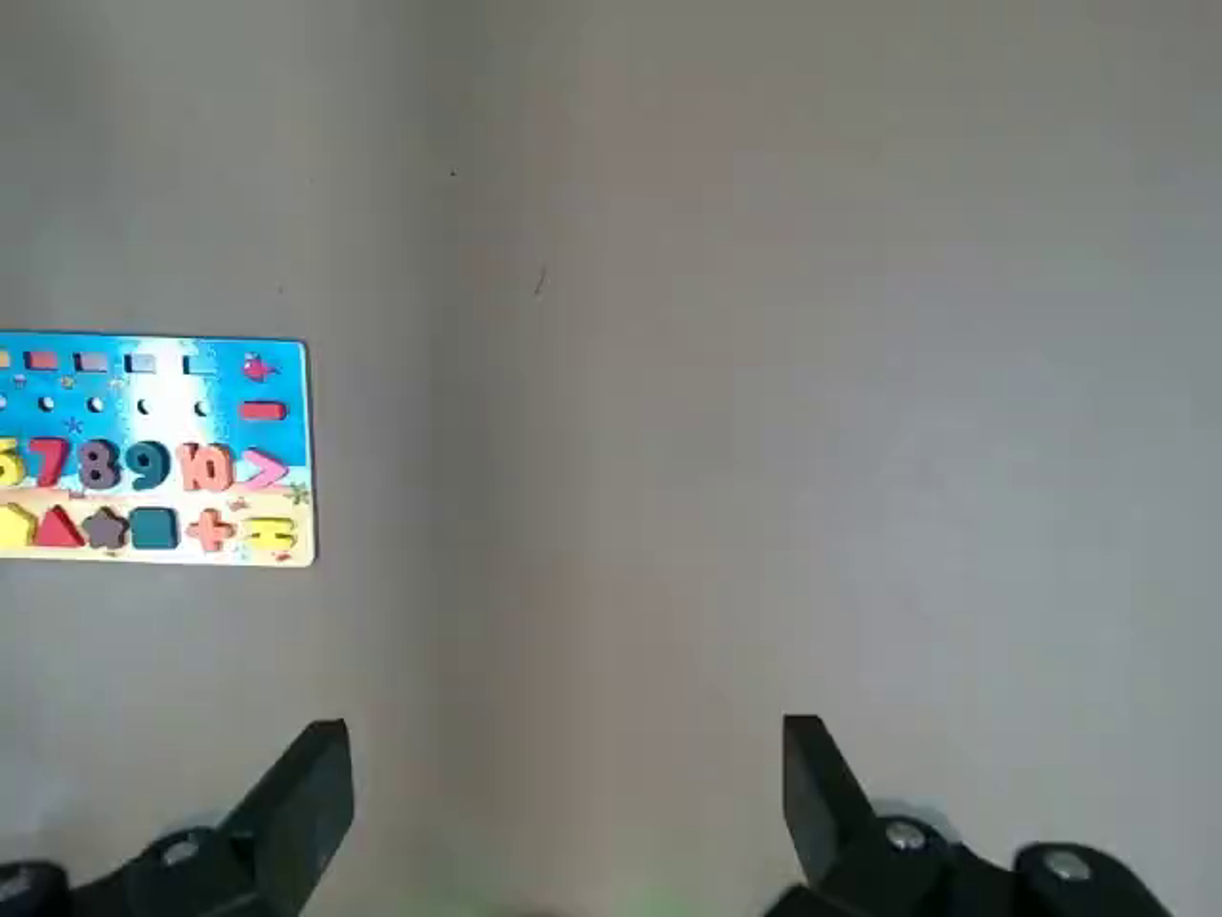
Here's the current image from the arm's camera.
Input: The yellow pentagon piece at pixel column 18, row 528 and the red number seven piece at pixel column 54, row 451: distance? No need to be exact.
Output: My estimate is 7 cm.
